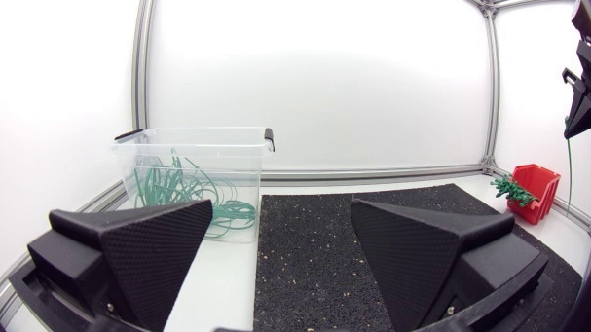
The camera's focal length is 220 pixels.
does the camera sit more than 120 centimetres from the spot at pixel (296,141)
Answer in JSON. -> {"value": false}
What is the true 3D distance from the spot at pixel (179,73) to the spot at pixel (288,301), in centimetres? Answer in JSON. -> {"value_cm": 61.2}
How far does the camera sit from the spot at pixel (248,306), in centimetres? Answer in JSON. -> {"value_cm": 22.9}
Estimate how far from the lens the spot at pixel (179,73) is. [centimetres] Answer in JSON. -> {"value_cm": 52.8}
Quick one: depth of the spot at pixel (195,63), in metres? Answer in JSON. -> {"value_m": 0.526}
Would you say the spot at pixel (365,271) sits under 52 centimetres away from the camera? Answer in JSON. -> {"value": true}
